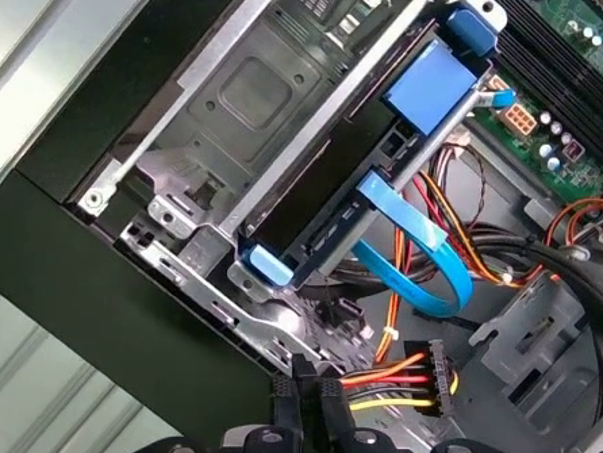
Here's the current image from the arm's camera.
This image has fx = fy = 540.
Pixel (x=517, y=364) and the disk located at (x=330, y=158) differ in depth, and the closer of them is the disk located at (x=330, y=158).
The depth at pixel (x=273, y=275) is eighteen centimetres.
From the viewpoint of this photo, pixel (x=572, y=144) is thirty-three centimetres away.
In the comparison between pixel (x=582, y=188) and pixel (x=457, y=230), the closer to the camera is pixel (x=457, y=230).
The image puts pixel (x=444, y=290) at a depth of thirty-six centimetres.
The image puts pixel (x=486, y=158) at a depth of thirty-four centimetres.
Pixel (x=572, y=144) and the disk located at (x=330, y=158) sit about twenty-one centimetres from each other.
